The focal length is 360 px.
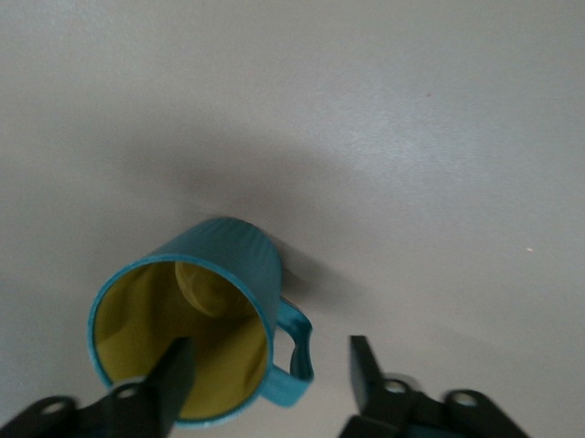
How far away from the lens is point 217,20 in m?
0.206

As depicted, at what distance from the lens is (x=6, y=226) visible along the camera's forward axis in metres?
0.236

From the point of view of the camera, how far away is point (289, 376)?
17.0 cm

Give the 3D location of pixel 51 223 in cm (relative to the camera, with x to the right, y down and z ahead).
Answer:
(-16.0, 0.3, 23.4)

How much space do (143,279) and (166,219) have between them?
0.146 ft

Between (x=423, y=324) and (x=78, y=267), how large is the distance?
0.236m

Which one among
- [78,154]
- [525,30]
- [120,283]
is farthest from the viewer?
[78,154]

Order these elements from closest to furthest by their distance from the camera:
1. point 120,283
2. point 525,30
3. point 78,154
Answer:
point 120,283 → point 525,30 → point 78,154

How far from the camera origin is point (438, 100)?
208 millimetres

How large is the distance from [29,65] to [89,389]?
0.223 m

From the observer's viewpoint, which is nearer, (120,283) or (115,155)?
(120,283)

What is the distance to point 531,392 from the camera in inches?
9.47

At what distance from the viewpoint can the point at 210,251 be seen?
15.8 centimetres

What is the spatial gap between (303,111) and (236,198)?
6.8cm

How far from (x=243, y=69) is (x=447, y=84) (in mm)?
120

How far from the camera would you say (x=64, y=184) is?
229mm

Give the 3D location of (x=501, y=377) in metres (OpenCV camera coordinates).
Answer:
(0.143, 0.109, 0.239)

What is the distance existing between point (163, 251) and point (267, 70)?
4.87 inches

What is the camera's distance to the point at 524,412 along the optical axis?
9.59 inches

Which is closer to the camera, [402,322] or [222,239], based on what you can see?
[222,239]

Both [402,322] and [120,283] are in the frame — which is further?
[402,322]

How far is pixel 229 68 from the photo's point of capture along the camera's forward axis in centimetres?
21.1

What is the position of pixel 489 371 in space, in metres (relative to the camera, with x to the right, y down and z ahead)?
(0.135, 0.105, 0.239)
